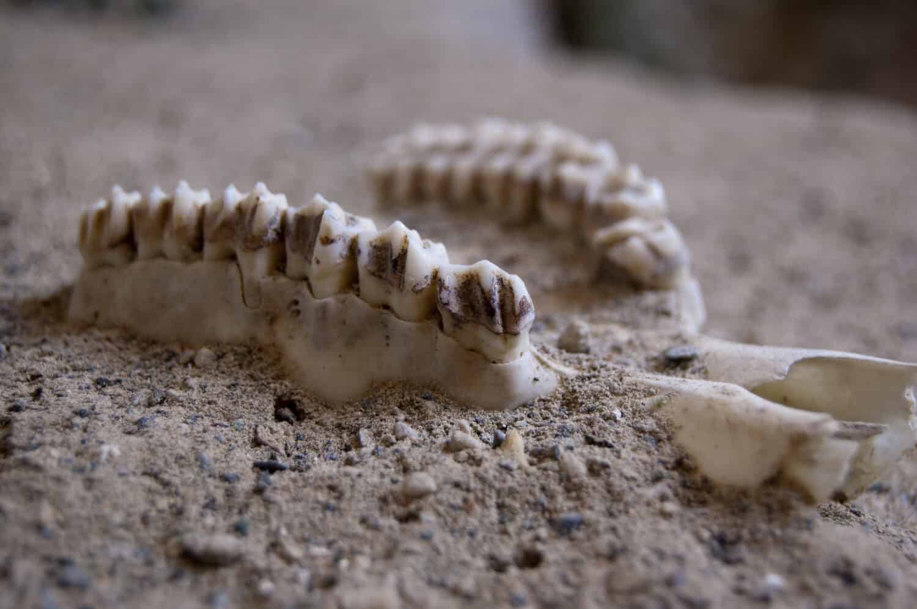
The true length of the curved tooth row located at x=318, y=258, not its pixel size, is 0.068m.
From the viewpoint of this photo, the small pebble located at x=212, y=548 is 0.151m away.
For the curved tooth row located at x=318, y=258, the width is 0.014m.
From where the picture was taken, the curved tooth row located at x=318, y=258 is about 0.180m away.
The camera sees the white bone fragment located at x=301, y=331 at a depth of 0.187m.
